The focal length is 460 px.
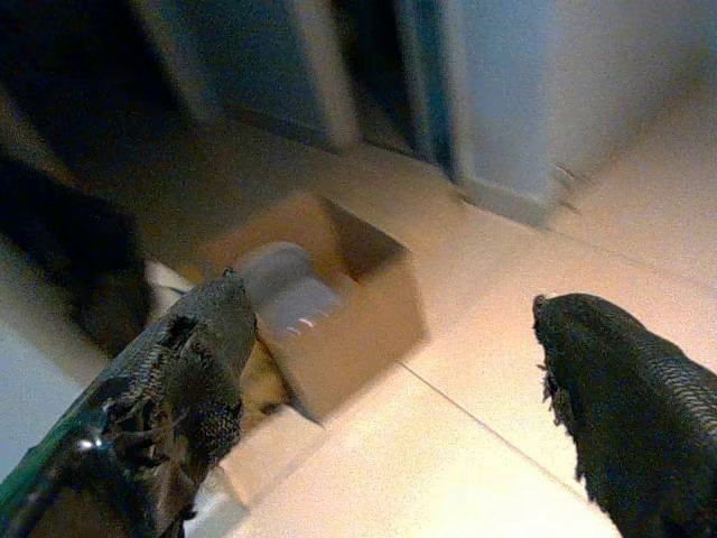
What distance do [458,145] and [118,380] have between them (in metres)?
1.173

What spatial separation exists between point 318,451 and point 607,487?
0.858 m

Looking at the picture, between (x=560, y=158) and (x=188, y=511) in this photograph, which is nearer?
(x=188, y=511)

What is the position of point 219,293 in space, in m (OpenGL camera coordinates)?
(-0.026, -0.006, -0.085)

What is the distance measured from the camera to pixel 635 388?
6.9cm

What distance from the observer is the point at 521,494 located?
0.731m

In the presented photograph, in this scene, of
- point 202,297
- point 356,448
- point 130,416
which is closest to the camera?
point 130,416

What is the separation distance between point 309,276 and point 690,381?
3.092 ft

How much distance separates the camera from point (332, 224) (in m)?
1.052

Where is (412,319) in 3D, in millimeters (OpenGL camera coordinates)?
(108, -113, -909)

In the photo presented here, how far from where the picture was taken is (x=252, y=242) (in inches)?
39.11

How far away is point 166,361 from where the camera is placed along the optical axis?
0.067 meters

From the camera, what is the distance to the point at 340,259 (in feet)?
3.625

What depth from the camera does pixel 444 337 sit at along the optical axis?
956 mm

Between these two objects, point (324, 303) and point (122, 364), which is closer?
point (122, 364)

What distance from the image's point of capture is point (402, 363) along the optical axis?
943 mm

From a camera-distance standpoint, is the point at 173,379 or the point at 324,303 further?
the point at 324,303

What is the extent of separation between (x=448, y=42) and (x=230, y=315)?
1.068 m

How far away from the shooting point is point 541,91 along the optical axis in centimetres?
90.6

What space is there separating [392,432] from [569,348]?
0.824 m

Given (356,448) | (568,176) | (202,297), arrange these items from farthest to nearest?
1. (568,176)
2. (356,448)
3. (202,297)

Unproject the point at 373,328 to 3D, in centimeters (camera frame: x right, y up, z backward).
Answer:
(2.8, -12.4, -86.0)

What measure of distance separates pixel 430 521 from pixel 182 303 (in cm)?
79.3
